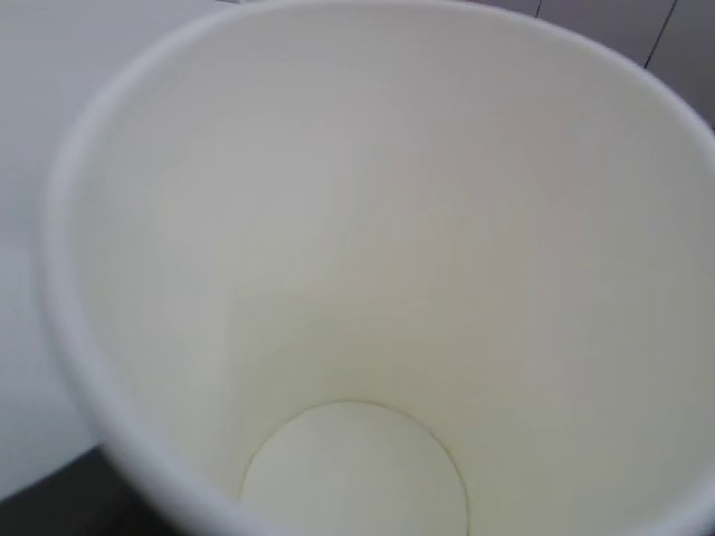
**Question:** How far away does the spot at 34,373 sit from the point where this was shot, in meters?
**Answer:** roughly 0.190 m

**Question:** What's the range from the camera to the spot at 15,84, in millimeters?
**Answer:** roughly 325 mm

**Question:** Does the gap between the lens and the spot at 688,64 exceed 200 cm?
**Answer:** no

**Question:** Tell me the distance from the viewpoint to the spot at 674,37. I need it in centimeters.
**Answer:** roughly 127.3 cm

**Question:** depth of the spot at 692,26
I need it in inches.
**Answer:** roughly 49.0 in

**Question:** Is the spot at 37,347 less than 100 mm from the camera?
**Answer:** no

